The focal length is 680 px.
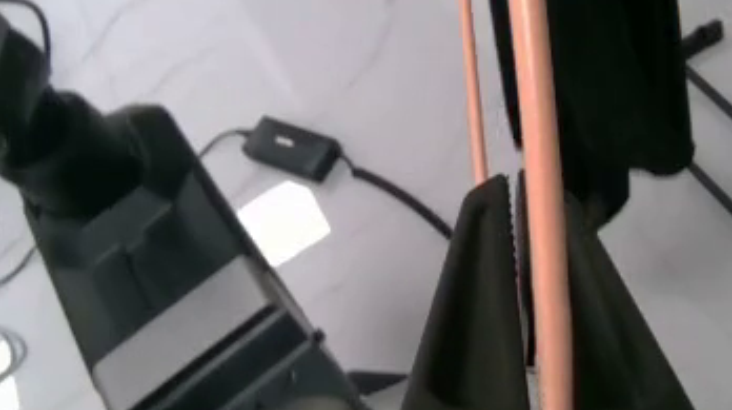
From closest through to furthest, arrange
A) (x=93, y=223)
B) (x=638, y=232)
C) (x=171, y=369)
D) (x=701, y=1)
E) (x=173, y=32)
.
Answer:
(x=171, y=369)
(x=93, y=223)
(x=638, y=232)
(x=701, y=1)
(x=173, y=32)

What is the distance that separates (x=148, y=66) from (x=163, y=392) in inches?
59.23

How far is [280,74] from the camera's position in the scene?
1.697 m

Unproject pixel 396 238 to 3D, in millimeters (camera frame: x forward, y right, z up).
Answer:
(1373, 66, -68)

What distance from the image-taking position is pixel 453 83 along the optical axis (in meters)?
1.516

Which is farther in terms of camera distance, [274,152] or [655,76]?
[274,152]

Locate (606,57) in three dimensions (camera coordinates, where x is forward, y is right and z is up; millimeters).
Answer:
(492, 181, 111)

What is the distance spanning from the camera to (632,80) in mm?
504

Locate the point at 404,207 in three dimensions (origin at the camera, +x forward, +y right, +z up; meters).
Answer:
(1.400, 0.084, -0.005)

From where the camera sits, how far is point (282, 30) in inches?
69.82

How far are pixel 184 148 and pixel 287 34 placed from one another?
3.975 feet

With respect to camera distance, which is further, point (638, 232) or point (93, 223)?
point (638, 232)

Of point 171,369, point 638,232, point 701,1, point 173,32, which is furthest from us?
point 173,32

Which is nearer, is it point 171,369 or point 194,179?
point 171,369

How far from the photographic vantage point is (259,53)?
1.753m

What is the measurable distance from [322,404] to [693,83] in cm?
117.4

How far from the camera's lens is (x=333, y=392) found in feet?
1.590

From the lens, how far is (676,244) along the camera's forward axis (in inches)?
46.82

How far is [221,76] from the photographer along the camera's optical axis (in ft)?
5.747

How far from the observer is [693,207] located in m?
1.212

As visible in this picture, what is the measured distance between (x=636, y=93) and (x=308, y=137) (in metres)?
1.058

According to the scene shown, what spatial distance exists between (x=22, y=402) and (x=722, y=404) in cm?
131.4

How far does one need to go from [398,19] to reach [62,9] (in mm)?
1047
